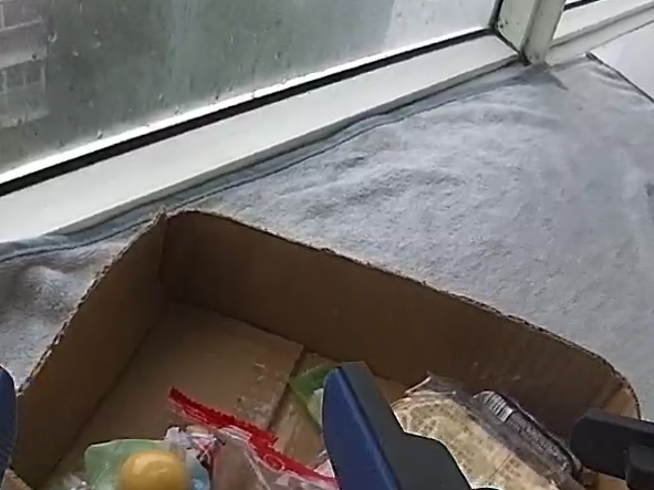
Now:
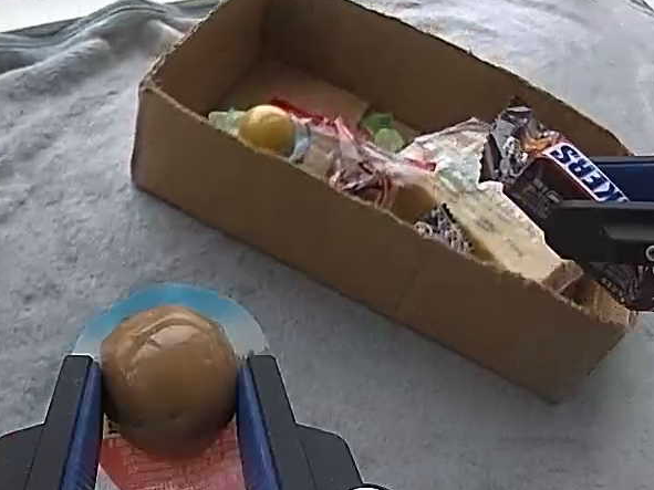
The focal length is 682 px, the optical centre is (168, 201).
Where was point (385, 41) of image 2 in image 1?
[312, 274]
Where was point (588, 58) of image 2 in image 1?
[567, 182]
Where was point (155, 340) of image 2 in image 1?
out of view
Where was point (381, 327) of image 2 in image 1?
out of view
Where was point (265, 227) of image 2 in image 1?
out of view
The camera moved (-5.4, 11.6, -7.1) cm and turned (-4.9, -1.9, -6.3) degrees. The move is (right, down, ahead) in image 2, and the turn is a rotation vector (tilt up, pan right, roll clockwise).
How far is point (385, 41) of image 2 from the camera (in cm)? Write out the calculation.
Match in image 1: (312, 274)
Lens distortion: too large to triangulate
Estimated depth ≈ 39.8 cm
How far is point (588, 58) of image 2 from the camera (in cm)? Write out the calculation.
Match in image 1: (567, 182)
Lens distortion: too large to triangulate
Estimated depth ≈ 54.8 cm
